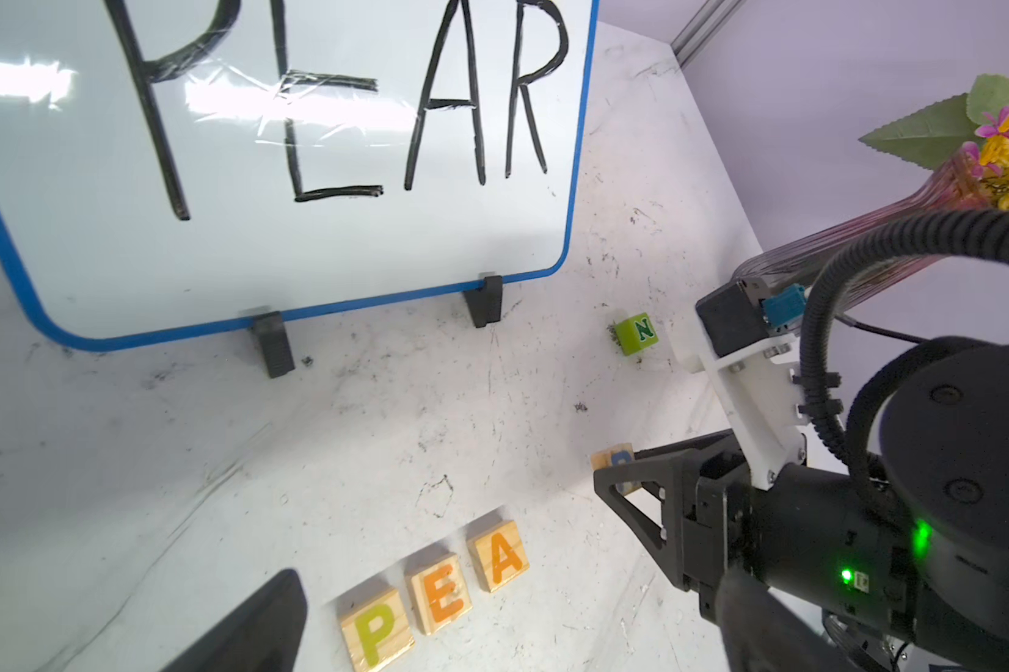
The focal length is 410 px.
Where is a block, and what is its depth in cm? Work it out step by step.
Location: (377, 634)
Edge pixels: (360, 607), (393, 660)
Apparent size = sqrt((393 - 360)^2 + (660 - 607)^2) = 62 px
Physical size ≈ 3.0 cm
Distance = focal length * physical size / apparent size = 410 * 3.0 / 62 = 19.8 cm
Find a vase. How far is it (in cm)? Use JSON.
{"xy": [793, 263], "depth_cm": 45.4}
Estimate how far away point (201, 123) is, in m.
0.175
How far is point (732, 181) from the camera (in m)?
0.654
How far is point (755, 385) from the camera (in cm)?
20.7
